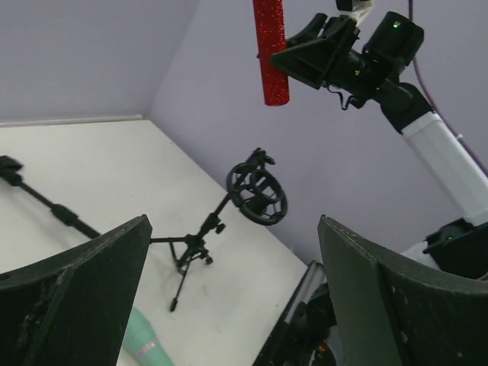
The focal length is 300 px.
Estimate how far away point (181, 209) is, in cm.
75.7
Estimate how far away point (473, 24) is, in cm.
63.8
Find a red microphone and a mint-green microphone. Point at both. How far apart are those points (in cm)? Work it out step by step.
Red microphone: pixel (277, 45), depth ≈ 39.9 cm
Mint-green microphone: pixel (141, 343), depth ≈ 42.7 cm
Offset across the image ≈ 45.9 cm
Depth offset = 42.7 − 39.9 = 2.8 cm
Straight-line distance = √(offset across the image² + depth offset²) = √(45.9² + 2.8²) = 46.0 cm
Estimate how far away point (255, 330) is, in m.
0.607
